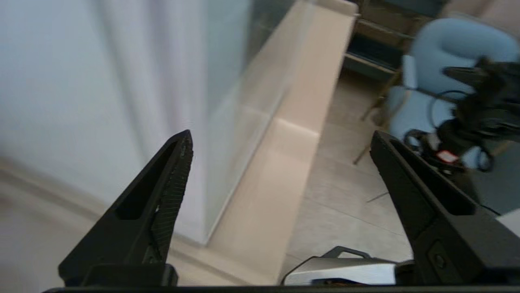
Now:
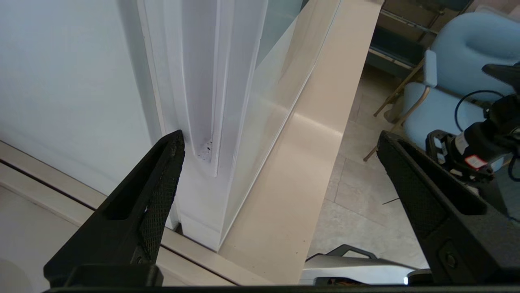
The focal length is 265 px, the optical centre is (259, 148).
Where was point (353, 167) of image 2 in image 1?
[344, 170]
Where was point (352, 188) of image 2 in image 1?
[344, 191]
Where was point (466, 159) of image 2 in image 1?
[438, 155]
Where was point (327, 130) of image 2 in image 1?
[306, 133]
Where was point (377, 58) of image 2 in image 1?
[361, 65]
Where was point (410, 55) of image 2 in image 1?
[392, 60]
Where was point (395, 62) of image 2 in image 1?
[379, 68]
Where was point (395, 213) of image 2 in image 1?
[387, 214]
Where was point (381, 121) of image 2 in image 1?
[368, 125]
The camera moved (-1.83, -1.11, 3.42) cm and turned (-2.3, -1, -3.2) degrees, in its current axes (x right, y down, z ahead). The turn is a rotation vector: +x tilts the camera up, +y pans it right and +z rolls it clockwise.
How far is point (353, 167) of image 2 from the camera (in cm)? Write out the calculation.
Match in image 1: (344, 170)
Lens distortion: small
Corrected for the turn = (344, 170) rotated by (2.3, 1, 3.2) degrees = (348, 164)
Shift in x = 348 − 353 = -5 px, too small to triangulate
Depth ≈ 148.5 cm
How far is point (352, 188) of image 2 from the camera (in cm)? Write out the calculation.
Match in image 1: (344, 191)
Lens distortion: small
Corrected for the turn = (344, 191) rotated by (2.3, 1, 3.2) degrees = (346, 185)
Shift in x = 346 − 352 = -6 px, too small to triangulate
Depth ≈ 140.1 cm
